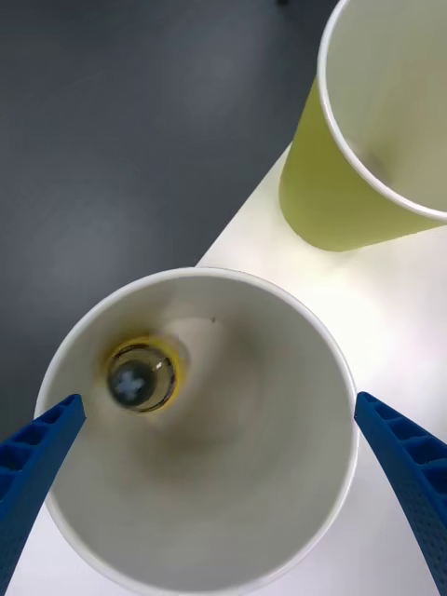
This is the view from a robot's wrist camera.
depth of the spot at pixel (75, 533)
about 21.8 centimeters
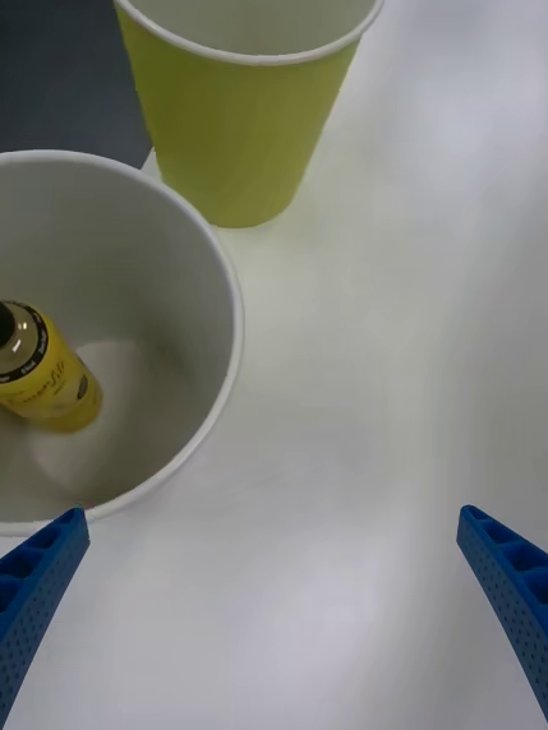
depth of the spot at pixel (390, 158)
about 60.9 centimeters
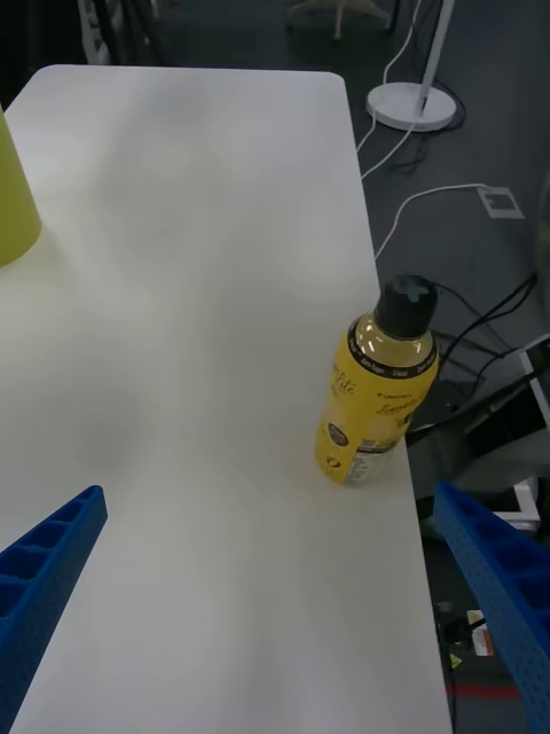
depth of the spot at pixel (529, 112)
about 234.4 centimeters
